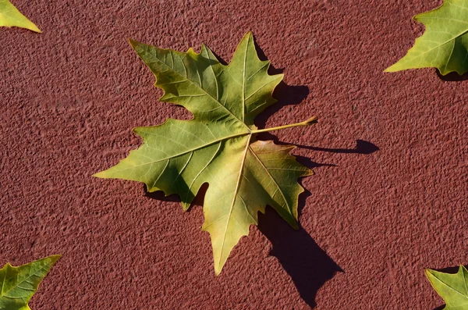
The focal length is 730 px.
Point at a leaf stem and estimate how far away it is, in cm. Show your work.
Location: (294, 125)
Edge pixels: (251, 132), (317, 119)
Span in the image = sqrt((317 - 251)**2 + (132 - 119)**2) = 67 px
Actual span ~ 4.8 cm
Distance = focal length * actual span / span in the image = 730 * 4.8 / 67 = 52.3 cm
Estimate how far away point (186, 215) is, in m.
0.55
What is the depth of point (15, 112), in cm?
55.1
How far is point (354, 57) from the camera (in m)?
0.55
